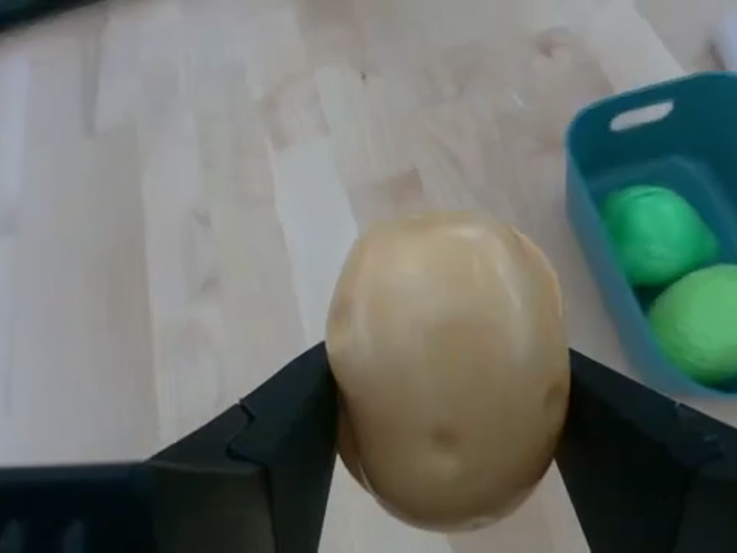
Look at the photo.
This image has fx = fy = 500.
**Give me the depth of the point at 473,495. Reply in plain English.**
By my estimate, the point at 473,495 is 8.1 centimeters from the camera.

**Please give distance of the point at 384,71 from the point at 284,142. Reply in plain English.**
The 3D distance between the point at 384,71 and the point at 284,142 comes to 9.0 centimeters.

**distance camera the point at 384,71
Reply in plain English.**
From the lens, the point at 384,71 is about 36.3 centimeters away.

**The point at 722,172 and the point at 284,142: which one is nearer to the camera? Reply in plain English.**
Of the point at 722,172 and the point at 284,142, nearest the camera position is the point at 722,172.

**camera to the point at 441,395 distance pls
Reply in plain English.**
The z-distance from the camera to the point at 441,395 is 7.9 centimeters.

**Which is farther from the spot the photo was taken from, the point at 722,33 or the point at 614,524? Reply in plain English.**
Comparing how far the point at 722,33 and the point at 614,524 are from the camera, the farther is the point at 722,33.

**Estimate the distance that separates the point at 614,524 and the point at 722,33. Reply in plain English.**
As the crow flies, the point at 614,524 to the point at 722,33 is 35.3 centimeters.

